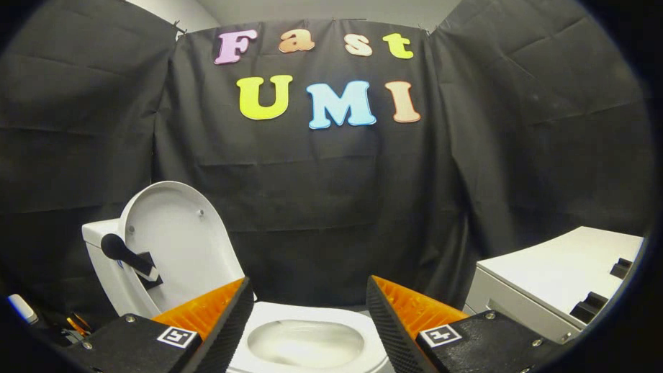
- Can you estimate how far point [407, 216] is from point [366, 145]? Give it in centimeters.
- I'd say 46.2 cm.
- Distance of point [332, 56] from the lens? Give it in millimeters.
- 1249 mm, roughly.
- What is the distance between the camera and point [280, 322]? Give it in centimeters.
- Maybe 45.9 cm.
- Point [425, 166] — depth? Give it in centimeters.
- It's roughly 116.9 cm from the lens.
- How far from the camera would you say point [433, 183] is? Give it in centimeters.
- Somewhere near 116.6 cm.
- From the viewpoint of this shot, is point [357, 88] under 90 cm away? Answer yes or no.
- No.
